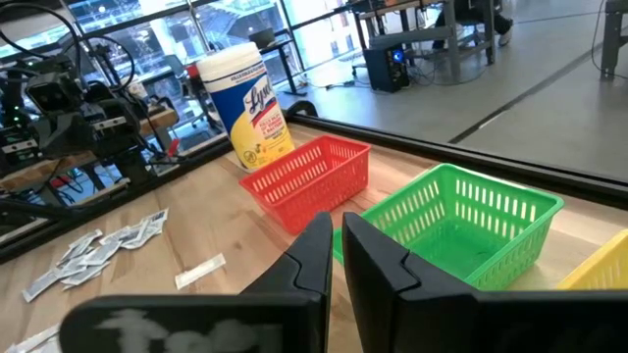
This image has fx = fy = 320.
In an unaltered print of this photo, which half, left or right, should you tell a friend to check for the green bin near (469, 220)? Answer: right
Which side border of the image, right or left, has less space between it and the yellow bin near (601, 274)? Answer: right
